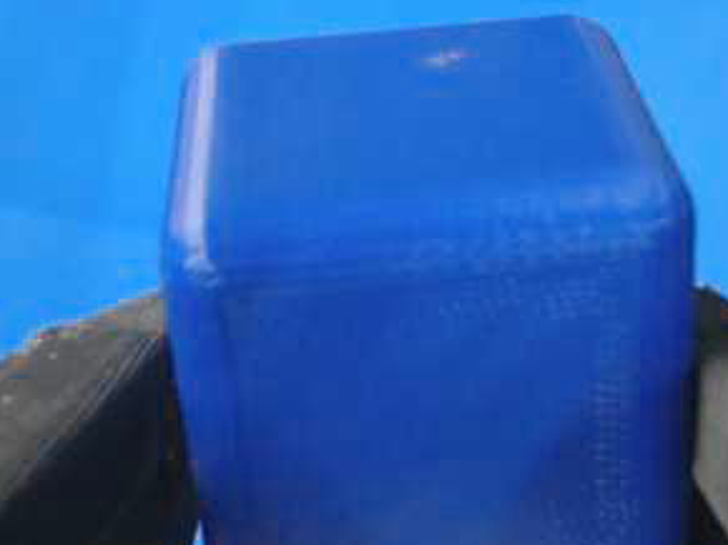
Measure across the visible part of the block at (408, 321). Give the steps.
Real size ≈ 3.9 cm
Edges: (172, 342), (695, 296)
Size in the image = √((695 - 172)² + (342 - 296)²) = 525 px
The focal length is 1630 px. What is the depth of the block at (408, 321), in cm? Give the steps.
Distance = focal length × real size / size in the image = 1630 × 3.9 / 525 = 12.1 cm
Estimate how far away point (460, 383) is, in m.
0.122
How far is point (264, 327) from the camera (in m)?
0.118
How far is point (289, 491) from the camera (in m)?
0.124
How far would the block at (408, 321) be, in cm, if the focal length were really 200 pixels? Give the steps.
Distance = focal length × real size / size in the image = 200 × 3.9 / 525 = 1.5 cm
